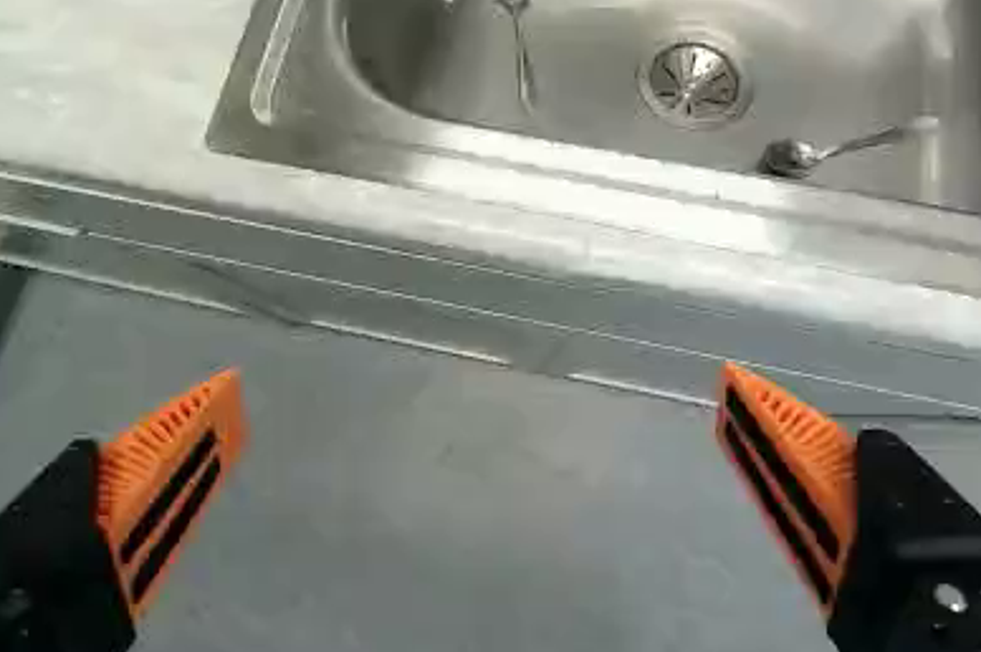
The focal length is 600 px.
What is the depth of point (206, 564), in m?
1.111
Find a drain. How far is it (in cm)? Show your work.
Position in the image: (691, 82)
Edges: (642, 98), (740, 73)
Apparent span = √((740 − 642)² + (98 − 73)²) = 101 px
Actual span ≈ 10.1 cm
Depth = focal length × actual span / apparent span = 600 × 10.1 / 101 = 60.0 cm
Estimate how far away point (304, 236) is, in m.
0.351
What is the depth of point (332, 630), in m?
1.076
